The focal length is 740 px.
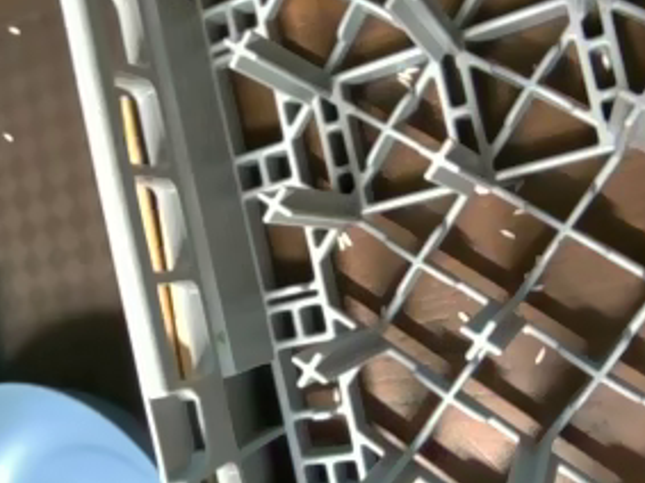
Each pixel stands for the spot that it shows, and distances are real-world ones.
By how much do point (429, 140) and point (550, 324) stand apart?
0.085m

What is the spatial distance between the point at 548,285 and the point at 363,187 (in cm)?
8.0

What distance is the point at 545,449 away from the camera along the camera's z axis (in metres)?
0.276

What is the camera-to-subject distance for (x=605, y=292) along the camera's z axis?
29.0 centimetres

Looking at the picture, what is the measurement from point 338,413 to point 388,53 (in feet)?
0.491

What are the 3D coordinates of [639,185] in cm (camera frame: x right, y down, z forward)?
(11.2, -1.9, 28.5)

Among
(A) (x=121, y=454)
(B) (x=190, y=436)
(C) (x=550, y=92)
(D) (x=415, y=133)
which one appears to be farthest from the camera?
(A) (x=121, y=454)

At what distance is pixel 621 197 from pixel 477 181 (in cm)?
5.5

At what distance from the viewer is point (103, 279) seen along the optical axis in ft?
1.188

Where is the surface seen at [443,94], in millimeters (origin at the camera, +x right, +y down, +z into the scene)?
(44, -55, 294)

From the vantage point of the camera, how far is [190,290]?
272mm

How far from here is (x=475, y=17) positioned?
29.8 cm

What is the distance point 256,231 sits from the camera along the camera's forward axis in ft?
1.065

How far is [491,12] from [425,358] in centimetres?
13.7

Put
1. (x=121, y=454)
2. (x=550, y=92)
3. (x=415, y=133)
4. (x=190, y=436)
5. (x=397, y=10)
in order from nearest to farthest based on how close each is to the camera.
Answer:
(x=397, y=10)
(x=190, y=436)
(x=550, y=92)
(x=415, y=133)
(x=121, y=454)

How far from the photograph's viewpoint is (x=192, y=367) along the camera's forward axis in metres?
0.267

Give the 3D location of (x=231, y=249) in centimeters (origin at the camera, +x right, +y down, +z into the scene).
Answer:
(-3.8, 0.3, 30.3)

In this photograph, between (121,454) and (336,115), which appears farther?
(121,454)

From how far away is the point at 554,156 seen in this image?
28.2 centimetres

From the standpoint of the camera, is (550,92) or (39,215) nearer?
(550,92)

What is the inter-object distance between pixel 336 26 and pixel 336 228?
3.46 inches

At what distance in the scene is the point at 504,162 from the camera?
0.296 m
